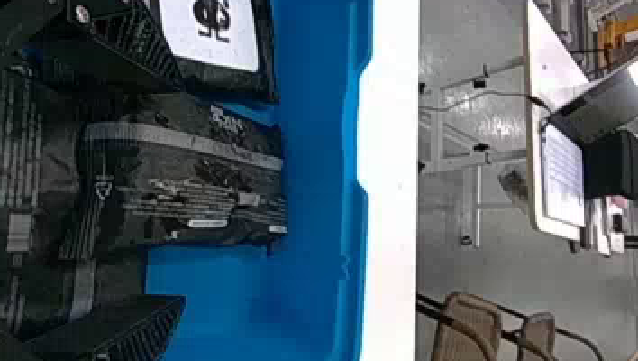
Is pixel 519,120 more in the foreground than the black packets at 233,174? (Y/N)
Write 'missing' for anything that's not in the picture.
N.
